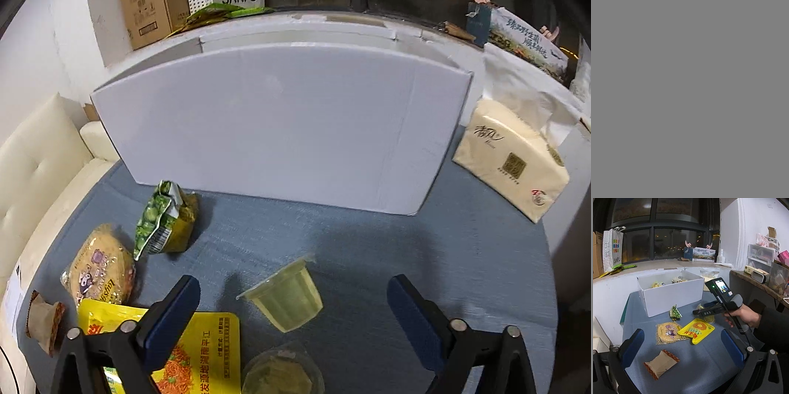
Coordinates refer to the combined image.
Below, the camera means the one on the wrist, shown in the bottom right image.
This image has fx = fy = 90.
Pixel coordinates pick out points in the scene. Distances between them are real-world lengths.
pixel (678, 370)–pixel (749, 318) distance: 0.24 m.
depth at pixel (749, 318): 0.23 m.
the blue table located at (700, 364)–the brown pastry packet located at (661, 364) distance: 0.10 m.
